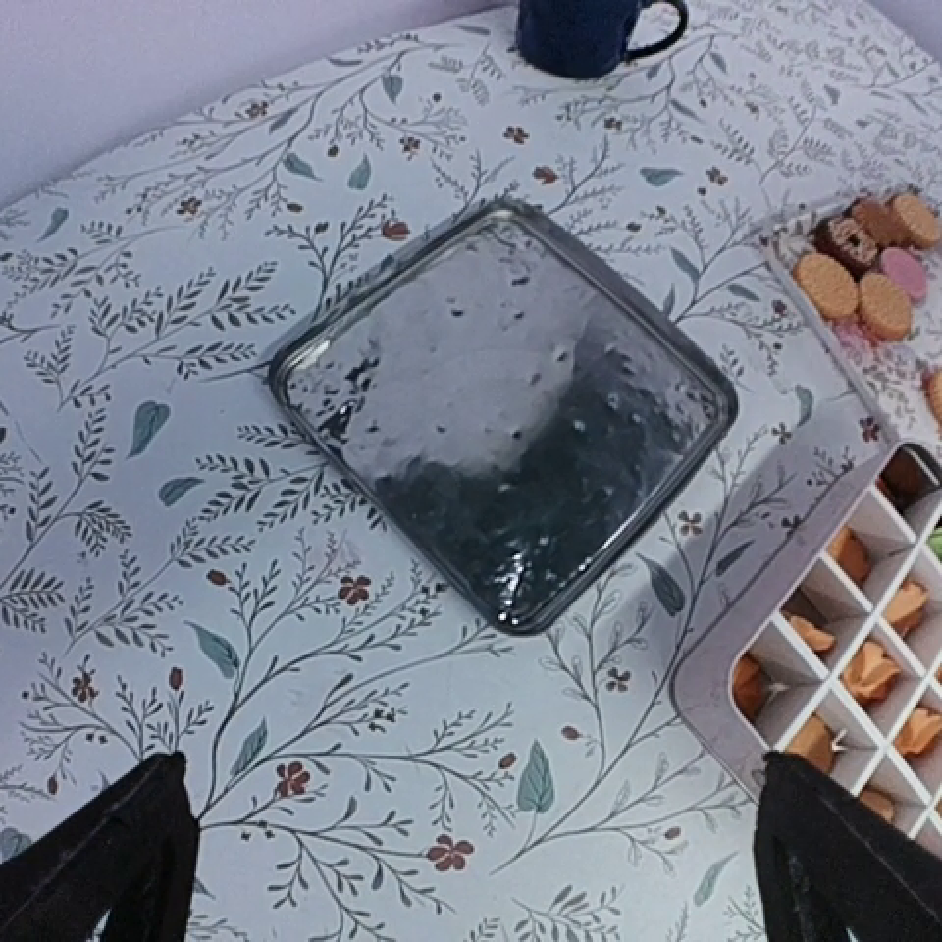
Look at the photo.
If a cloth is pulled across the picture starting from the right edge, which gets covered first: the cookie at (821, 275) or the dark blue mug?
the cookie
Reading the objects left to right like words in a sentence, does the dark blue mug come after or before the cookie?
before
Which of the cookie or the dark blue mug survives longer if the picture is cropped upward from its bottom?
the dark blue mug
